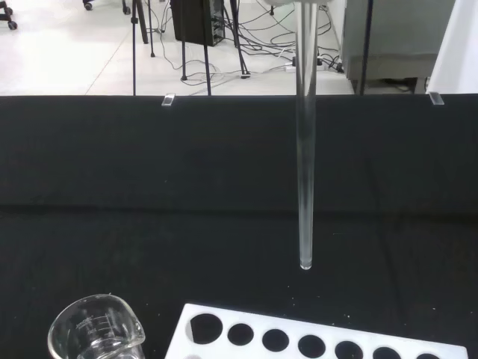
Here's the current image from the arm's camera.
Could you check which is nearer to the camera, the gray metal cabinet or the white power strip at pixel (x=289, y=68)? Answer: Pretty sure it's the gray metal cabinet.
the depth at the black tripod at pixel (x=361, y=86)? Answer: It's roughly 2.270 metres from the lens.
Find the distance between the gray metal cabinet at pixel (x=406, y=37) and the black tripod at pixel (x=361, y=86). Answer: roughly 0.296 metres
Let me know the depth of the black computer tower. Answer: It's roughly 2.578 metres from the lens.
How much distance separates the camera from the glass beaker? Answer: Estimated at 0.412 metres.
